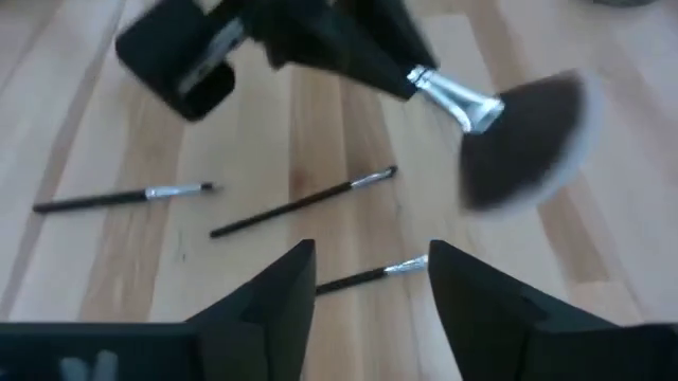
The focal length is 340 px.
Operator: Pushing the thin brush handle at (375,274) away from the makeup brush at (528,126): right or left, camera view?
A. left B. right
Robot: A. left
Operator: Which direction, right or left, would the makeup brush at (528,126) need to go to end up on the other side of the thin brush handle at (375,274) as seen by the camera?
A. right B. left
Robot: B. left
